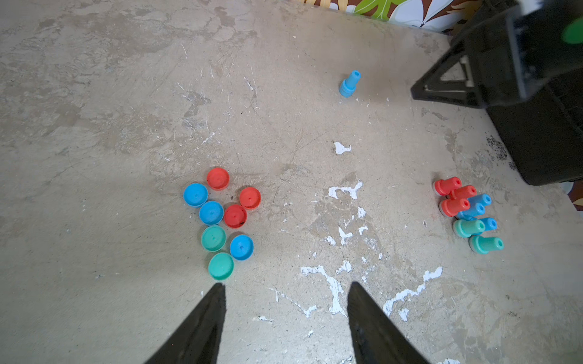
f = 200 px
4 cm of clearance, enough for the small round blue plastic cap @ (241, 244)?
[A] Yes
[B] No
[A] Yes
